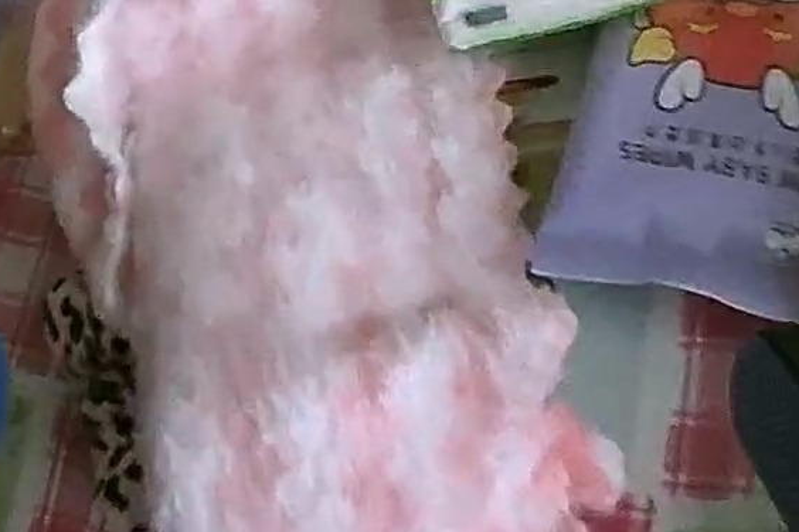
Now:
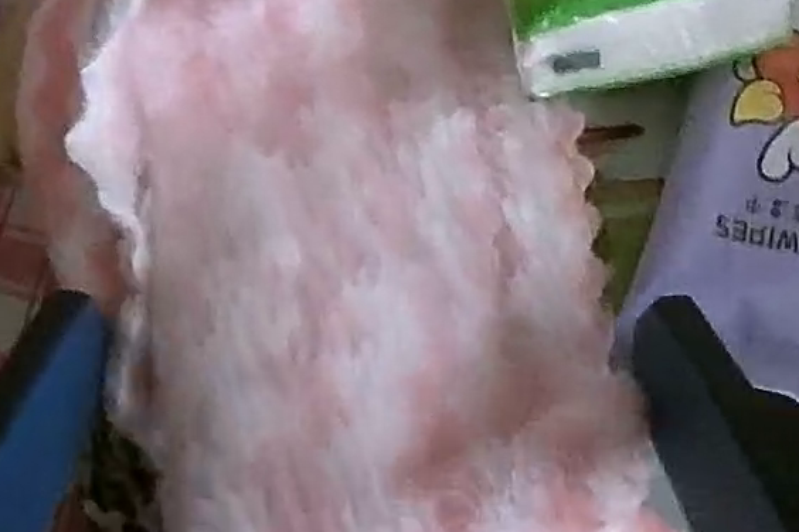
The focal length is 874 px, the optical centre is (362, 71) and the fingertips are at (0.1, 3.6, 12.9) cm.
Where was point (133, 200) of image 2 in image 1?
[120, 141]
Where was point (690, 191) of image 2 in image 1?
[594, 123]
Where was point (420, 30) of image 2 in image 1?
[364, 7]
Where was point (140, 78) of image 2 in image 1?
[132, 51]
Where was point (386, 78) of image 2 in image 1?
[334, 45]
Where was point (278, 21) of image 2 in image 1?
[246, 4]
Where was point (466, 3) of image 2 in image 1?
out of view
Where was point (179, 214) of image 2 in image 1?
[158, 149]
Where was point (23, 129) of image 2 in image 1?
[32, 95]
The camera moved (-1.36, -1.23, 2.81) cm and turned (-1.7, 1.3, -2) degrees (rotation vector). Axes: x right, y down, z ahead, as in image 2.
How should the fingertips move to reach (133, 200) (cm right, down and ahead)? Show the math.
Match in image 1: (120, 141)
Lens distortion: small
Corrected for the turn = (120, 141) rotated by (1.7, -1.3, 2) degrees = (97, 106)
Disparity in y = 106 - 200 = -94 px
Pixels from centre = 106 - 71 = 35 px
Depth = (focal length · move down - pixels from centre · move ahead) / disparity = (874 · (-1.23) - 35 · 2.81) / (-94) = (-1075.02 - 98.35) / (-94) = -1173.37 / (-94) = 12.5 cm
Right of the camera = (x - centre x) · depth / focal length = (133 - 362) · 12.5 / 874 = -3.3 cm
Down from the camera = (y - centre y) · depth / focal length = (200 - 71) · 12.5 / 874 = 1.8 cm
From the fingertips = (right, down, depth) - fingertips = (-3.3, 1.8, 12.5) - (0.1, 3.6, 12.9) = (-3.4, -1.8, -0.4) cm
Between the fingers? maybe
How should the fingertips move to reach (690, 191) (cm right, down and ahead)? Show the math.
Match in image 1: (594, 123)
Lens distortion: too large to triangulate
Estimated depth ≈ 13.0 cm
Right of the camera ≈ 5.2 cm
Down from the camera ≈ 1.9 cm
From the fingertips = (right, down, depth) - fingertips = (5.2, 1.9, 13.0) - (0.1, 3.6, 12.9) = (5.1, -1.7, 0.1) cm
Between the fingers? no
